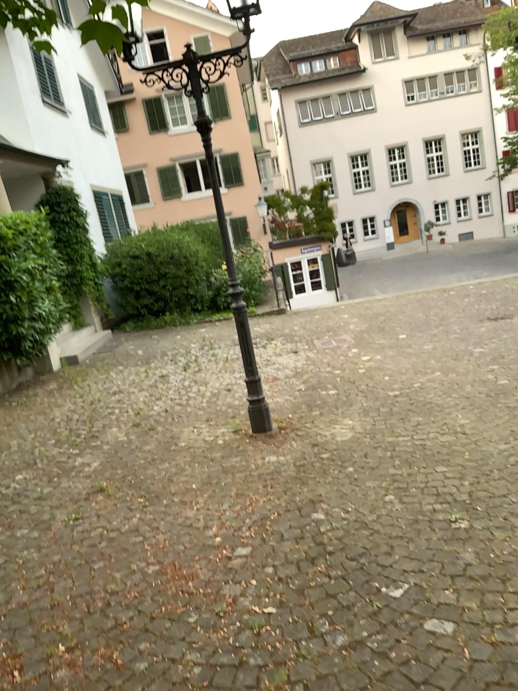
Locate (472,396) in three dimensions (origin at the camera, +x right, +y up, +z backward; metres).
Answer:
(1.83, -0.46, -5.00)

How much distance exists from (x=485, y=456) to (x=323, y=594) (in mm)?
1759

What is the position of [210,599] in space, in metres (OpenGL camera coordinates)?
(-0.22, -1.16, -2.62)

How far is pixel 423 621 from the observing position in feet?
7.28

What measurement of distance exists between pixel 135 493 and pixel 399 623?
2285mm

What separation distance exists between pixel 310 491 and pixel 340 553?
2.61 ft

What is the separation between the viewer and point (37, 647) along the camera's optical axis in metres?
2.49

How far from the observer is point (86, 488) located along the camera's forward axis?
427 centimetres

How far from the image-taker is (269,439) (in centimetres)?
470

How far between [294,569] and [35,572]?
57.3 inches

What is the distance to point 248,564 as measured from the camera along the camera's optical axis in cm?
286

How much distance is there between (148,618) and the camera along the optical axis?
2.55m

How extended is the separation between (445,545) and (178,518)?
1.59 metres

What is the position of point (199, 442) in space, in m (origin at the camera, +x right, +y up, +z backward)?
(-0.51, -0.85, -4.93)

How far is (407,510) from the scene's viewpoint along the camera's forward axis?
10.3ft

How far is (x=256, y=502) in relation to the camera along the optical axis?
3.57 meters

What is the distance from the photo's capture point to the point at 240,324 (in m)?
4.63
